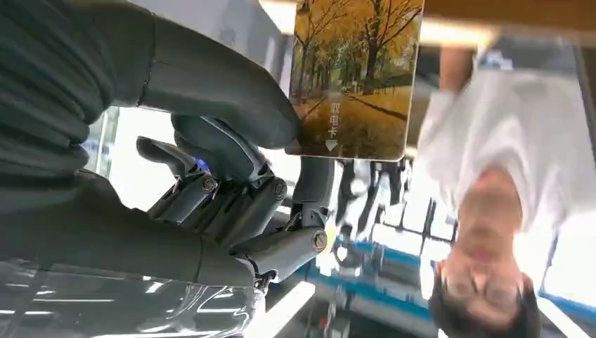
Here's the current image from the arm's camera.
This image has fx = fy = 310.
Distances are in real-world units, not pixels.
The distance from point (134, 199) to point (220, 34) is 2.7 m.
Measured from the camera, point (110, 117) is 2.9 m away.
Point (220, 34) and point (404, 182) differ in depth, and the closer of them is point (220, 34).
Point (134, 199) sits 3.4 m from the camera.
Along the camera's viewing axis, point (352, 207) is 1.9 m out.
